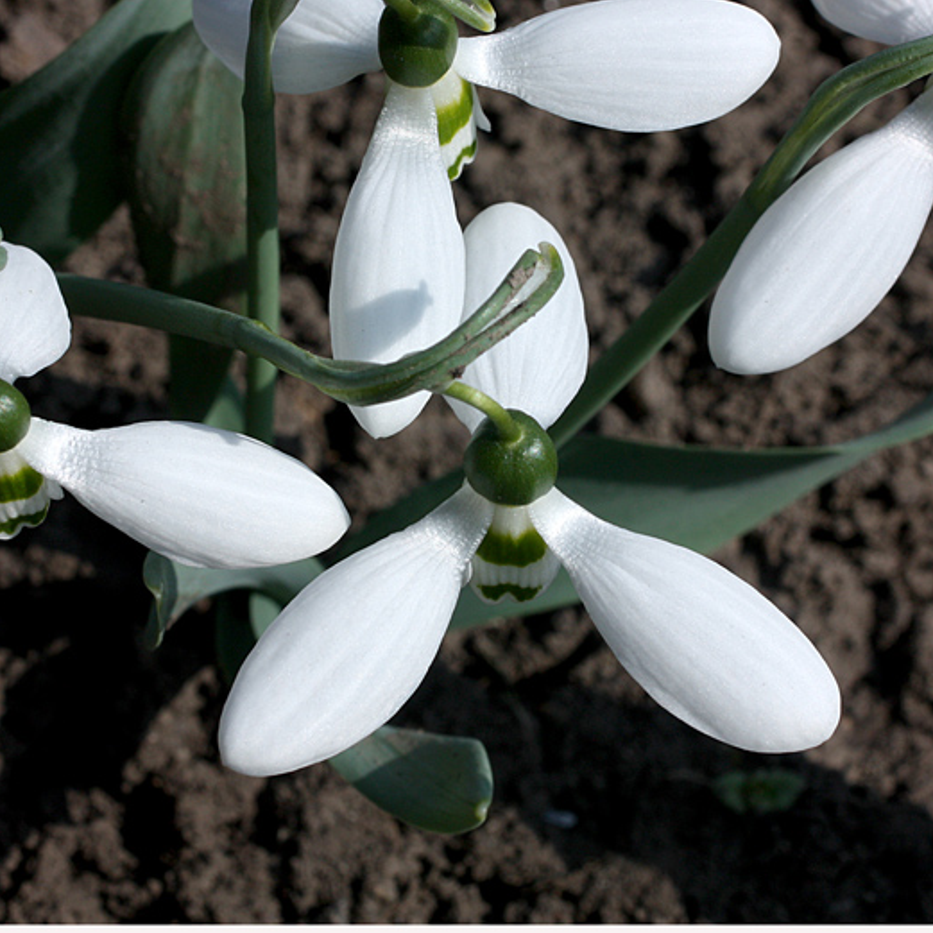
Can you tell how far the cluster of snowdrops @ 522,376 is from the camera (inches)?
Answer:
5 inches
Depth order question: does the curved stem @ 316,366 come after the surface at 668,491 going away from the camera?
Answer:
no
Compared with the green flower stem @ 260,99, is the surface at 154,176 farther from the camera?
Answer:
yes
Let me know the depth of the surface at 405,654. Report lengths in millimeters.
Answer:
129 millimeters
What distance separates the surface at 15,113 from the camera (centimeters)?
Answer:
19 centimeters
